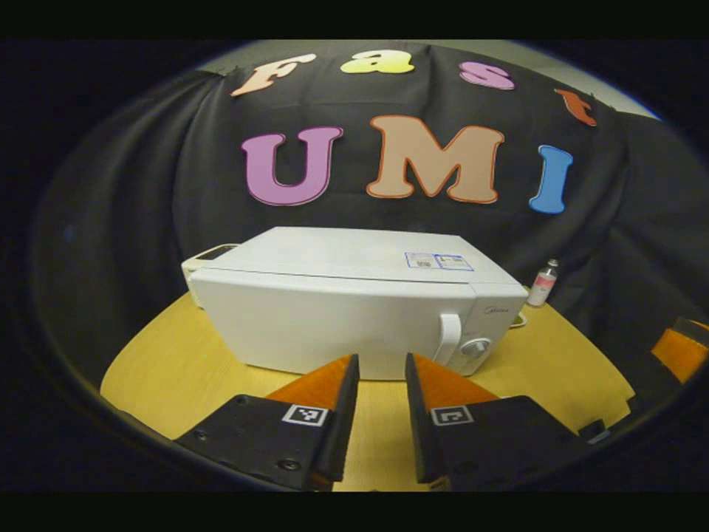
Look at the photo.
- Is the spot at pixel x=317, y=197 or is the spot at pixel x=259, y=292 the farther one from the camera? Use a full sentence.
- Comparing the spot at pixel x=259, y=292 and the spot at pixel x=317, y=197, the more distant object is the spot at pixel x=317, y=197.
- Is the white microwave at x=355, y=310 less than 54 centimetres from the camera?
- yes
- Check whether the spot at pixel x=493, y=229 lies at a greater depth than the spot at pixel x=474, y=376.
- yes
- Work out how far the spot at pixel x=525, y=343 is from the camera's viewpoint. I need it in centimeters. No need to be exact. Use a full sentence.
- Measured from the camera, the spot at pixel x=525, y=343 is 42 centimetres away.
- How far would I have to move to get from the spot at pixel x=474, y=376 to the white microwave at x=355, y=310 in a straight line in centimeters? No need to be exact. Use a full sentence.
- The straight-line distance between the spot at pixel x=474, y=376 and the white microwave at x=355, y=310 is 30 centimetres.
- Tell me how far into the scene the spot at pixel x=278, y=123 sits, measured from the camera. I need it in centimeters. No need to be exact. Use a full sentence.
- The distance from the camera to the spot at pixel x=278, y=123 comes out to 53 centimetres.
- How far away does the spot at pixel x=330, y=165 sit from the point where this was shot in centimeters? No need to be exact. Use a full sentence.
- The spot at pixel x=330, y=165 appears at a camera distance of 56 centimetres.
